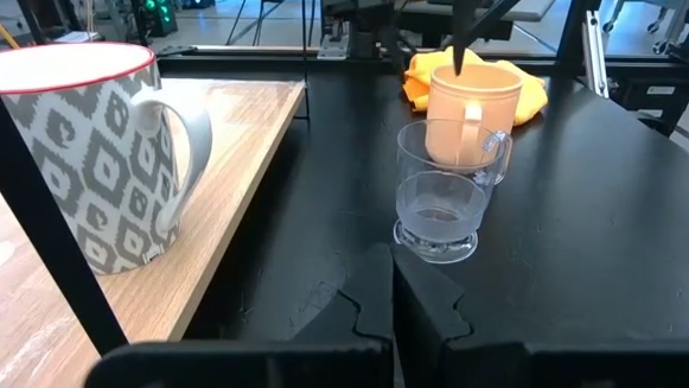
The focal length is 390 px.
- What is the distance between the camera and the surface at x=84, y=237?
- 7.5 inches
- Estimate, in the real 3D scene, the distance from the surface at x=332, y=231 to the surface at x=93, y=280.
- 8.0 inches
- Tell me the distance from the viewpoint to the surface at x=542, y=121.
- 19.6 inches
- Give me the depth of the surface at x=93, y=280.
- 4.7 inches
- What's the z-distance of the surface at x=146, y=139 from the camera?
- 7.3 inches
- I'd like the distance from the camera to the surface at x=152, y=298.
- 7.8 inches
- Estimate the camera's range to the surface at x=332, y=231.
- 12.2 inches
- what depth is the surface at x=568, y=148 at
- 17.0 inches
